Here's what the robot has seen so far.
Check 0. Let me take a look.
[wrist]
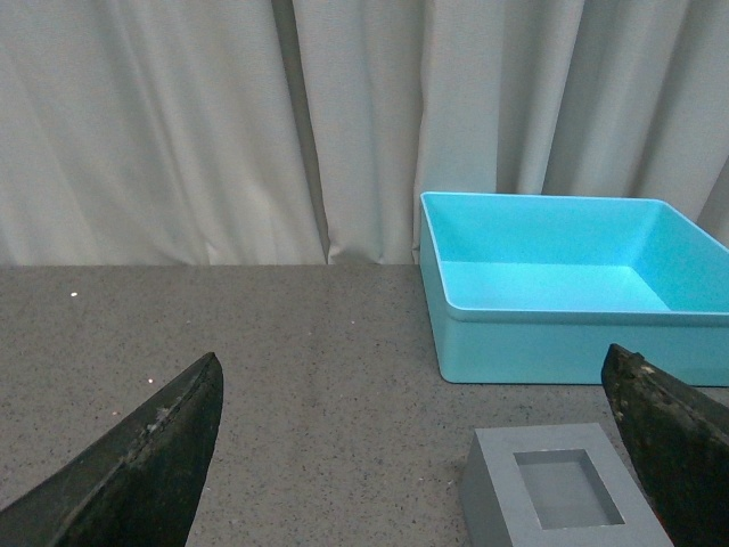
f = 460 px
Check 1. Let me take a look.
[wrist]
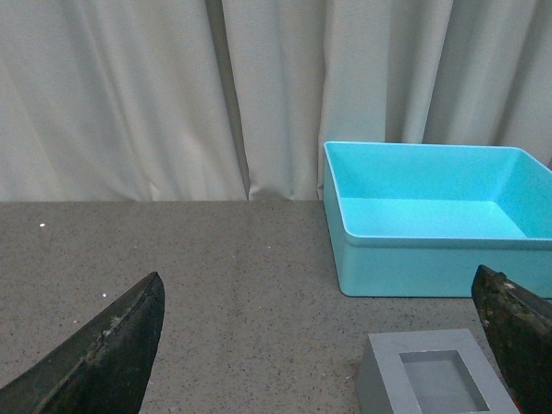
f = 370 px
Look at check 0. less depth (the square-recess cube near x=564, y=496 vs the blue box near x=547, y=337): The square-recess cube.
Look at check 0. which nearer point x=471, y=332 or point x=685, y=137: Point x=471, y=332.
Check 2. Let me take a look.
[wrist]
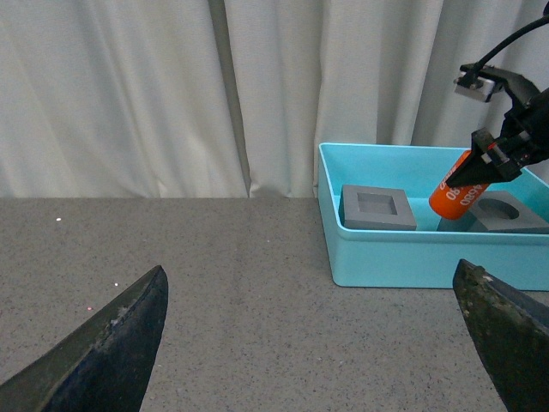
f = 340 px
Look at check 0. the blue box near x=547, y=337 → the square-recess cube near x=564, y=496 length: 15 cm.
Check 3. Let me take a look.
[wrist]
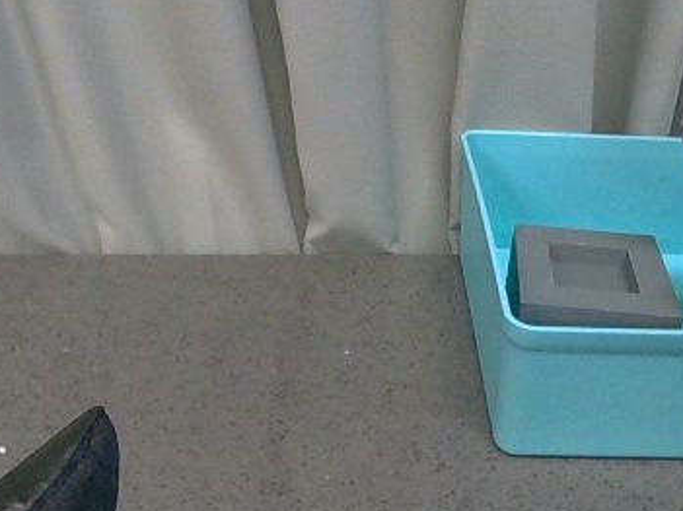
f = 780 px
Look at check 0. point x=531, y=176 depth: 57 cm.
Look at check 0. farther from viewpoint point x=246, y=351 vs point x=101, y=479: Point x=246, y=351.
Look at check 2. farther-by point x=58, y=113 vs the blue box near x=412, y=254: 11 cm.
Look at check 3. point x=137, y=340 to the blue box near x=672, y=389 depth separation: 13 cm.
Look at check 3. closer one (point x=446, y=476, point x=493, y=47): Point x=446, y=476.
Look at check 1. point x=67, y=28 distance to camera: 47 cm.
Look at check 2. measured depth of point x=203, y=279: 46 cm.
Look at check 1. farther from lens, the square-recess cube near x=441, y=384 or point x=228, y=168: Point x=228, y=168.
